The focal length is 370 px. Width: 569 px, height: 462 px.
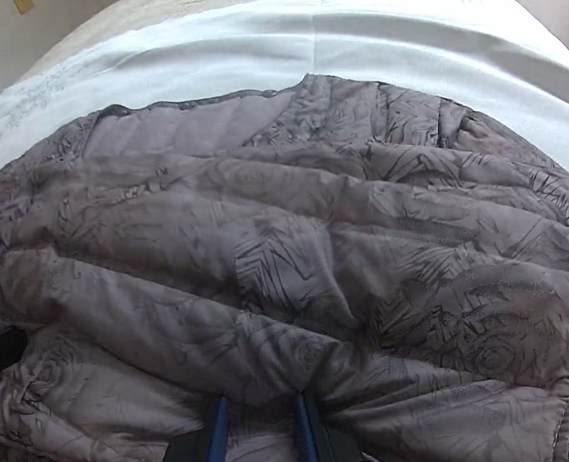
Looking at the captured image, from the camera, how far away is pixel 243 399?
0.108 metres

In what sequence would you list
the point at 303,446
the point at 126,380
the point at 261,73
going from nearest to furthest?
the point at 303,446 < the point at 126,380 < the point at 261,73

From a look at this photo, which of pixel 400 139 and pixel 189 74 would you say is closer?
pixel 400 139

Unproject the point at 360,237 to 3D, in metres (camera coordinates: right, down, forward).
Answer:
(0.025, 0.002, 0.123)

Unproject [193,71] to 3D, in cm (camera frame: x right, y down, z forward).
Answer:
(-8.4, -16.0, 33.6)

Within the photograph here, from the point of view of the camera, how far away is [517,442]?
0.252 feet

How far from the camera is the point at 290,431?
4.03 inches

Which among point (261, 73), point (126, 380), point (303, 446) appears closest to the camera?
point (303, 446)

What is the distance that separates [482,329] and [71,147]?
0.298 m

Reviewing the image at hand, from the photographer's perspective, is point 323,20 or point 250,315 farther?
point 323,20

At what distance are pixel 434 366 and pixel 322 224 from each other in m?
0.061

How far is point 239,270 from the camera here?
121 mm

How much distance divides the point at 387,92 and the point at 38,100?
0.495 metres

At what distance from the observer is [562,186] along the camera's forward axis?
13.8 centimetres

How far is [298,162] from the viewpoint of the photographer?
15.8 centimetres

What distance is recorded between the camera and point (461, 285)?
0.349 ft

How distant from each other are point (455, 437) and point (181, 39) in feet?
1.573

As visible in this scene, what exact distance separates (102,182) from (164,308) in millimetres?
82

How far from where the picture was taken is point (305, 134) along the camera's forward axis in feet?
0.670

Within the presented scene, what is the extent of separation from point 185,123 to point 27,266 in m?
0.155

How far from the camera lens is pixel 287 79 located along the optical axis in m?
0.284

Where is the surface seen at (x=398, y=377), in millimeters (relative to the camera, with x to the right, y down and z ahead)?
(34, 42, 100)

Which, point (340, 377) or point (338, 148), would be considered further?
point (338, 148)
